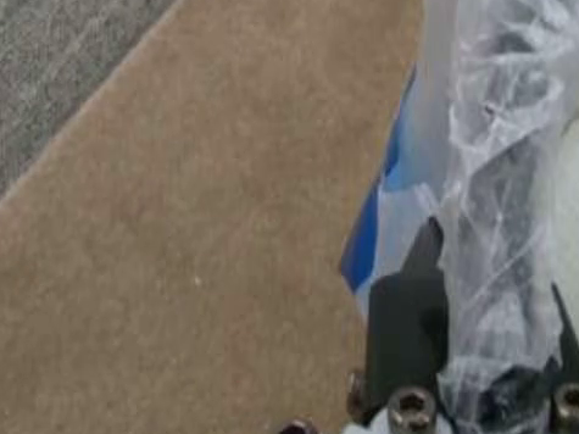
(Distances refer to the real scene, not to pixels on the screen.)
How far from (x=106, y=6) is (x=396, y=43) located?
258 mm

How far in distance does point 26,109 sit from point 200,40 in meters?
0.143

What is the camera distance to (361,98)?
0.539m

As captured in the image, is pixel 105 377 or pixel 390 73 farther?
pixel 390 73

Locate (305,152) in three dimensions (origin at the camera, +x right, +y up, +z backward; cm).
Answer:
(1.6, 4.0, -51.3)

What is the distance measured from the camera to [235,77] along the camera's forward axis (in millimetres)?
539

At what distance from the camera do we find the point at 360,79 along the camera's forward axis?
0.547 meters

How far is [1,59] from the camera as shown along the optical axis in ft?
1.769

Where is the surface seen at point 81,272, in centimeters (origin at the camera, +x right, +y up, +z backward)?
(-14.7, -3.1, -46.8)

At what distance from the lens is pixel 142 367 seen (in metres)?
0.444

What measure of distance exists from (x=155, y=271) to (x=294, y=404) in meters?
0.128

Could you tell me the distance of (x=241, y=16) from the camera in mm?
566

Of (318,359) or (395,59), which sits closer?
(318,359)

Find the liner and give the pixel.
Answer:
[497, 194]

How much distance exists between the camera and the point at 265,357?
0.449 meters

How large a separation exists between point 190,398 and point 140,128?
17.5 centimetres

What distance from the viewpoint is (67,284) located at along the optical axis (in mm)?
464

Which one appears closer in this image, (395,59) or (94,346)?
(94,346)
